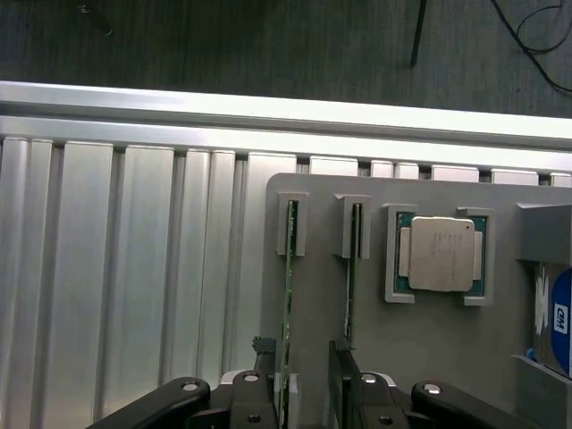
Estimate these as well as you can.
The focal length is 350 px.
**Question:** If the robot kept only the right half of the image, would the part of the grey parts holder at (451, 341) still be visible?
**Answer:** yes

**Question:** If this photo were printed as a transparency, would the square silver processor appear on the left or right when viewed face-down?
**Answer:** left

